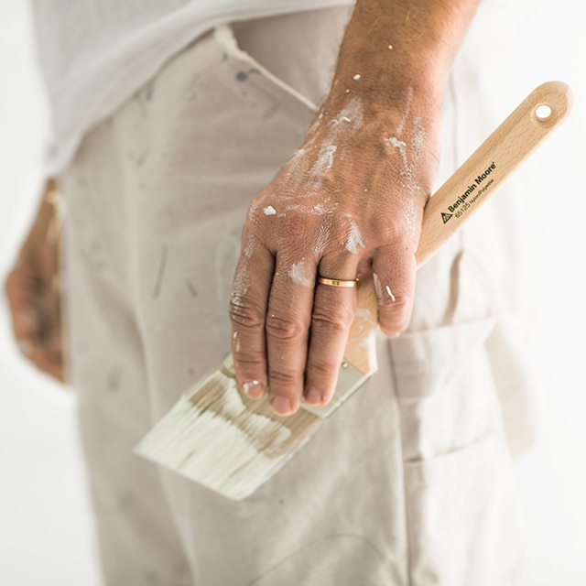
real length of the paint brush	312 mm
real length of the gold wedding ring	20 mm
